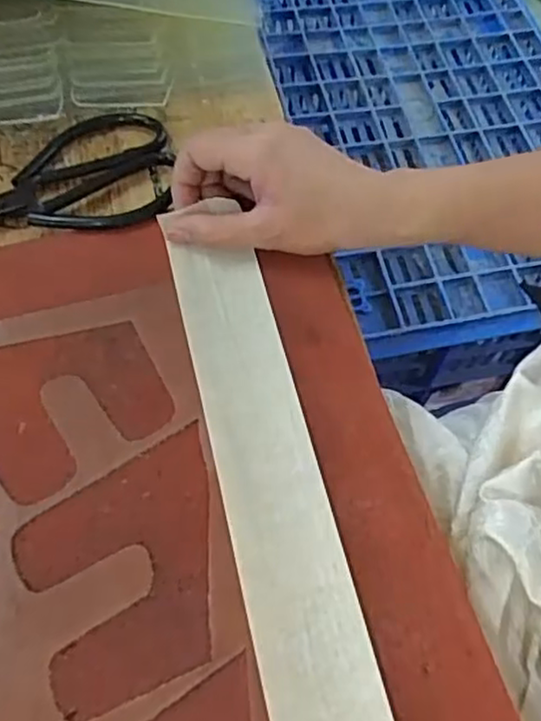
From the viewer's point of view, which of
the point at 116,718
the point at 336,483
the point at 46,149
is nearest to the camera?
the point at 116,718

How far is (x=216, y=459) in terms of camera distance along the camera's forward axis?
35.4 cm

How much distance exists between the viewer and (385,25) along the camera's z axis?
0.886 meters

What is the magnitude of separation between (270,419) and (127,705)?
0.136 m

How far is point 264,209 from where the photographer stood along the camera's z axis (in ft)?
1.237

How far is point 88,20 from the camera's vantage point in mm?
455

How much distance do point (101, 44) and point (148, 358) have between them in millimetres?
245

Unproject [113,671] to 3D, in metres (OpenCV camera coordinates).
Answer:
(-0.066, 0.129, 0.316)

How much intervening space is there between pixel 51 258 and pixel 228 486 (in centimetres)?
16.8

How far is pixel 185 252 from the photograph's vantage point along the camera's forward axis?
0.401m

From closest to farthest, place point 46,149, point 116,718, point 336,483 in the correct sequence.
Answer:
point 116,718, point 336,483, point 46,149

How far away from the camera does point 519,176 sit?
374 mm

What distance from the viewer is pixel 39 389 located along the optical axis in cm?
36.5

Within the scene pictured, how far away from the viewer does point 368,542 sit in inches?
13.34

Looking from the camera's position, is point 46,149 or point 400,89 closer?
point 46,149

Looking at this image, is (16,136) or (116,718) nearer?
(116,718)

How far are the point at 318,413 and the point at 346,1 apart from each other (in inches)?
30.98

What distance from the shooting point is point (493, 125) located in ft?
2.711

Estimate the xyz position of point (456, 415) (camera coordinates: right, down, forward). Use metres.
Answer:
(0.133, 0.037, 0.496)

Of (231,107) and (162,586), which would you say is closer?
(162,586)

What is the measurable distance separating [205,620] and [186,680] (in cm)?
2.4

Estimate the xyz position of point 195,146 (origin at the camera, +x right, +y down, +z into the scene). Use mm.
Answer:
(-42, -120, 370)

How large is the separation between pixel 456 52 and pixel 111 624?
33.26 inches
